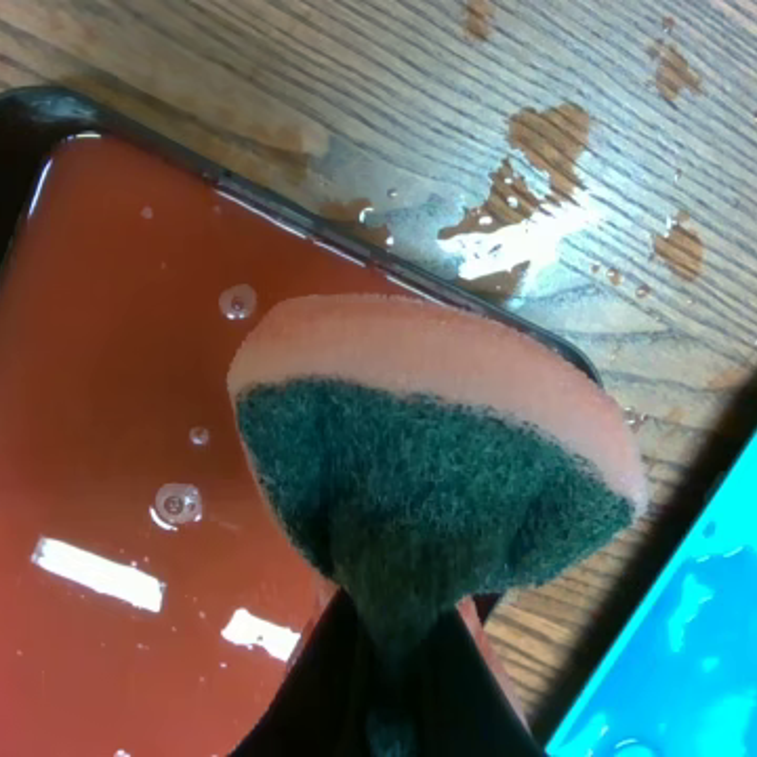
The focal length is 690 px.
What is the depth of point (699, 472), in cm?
25.0
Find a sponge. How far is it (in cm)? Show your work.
Location: (438, 474)
Endpoints: (353, 296), (517, 587)
Apparent size = √((517 - 353)² + (587 - 296)²) = 334 px
Physical size ≈ 4.0 cm
Distance from the camera = focal length × physical size / apparent size = 690 × 4.0 / 334 = 8.3 cm
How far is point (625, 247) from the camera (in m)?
0.225
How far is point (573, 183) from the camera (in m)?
0.219
